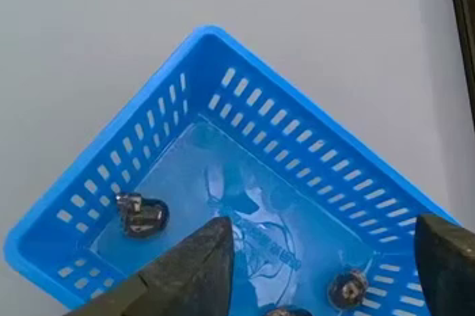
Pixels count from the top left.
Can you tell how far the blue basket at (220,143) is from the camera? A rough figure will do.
Approximately 22 centimetres.
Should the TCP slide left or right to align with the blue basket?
Left.
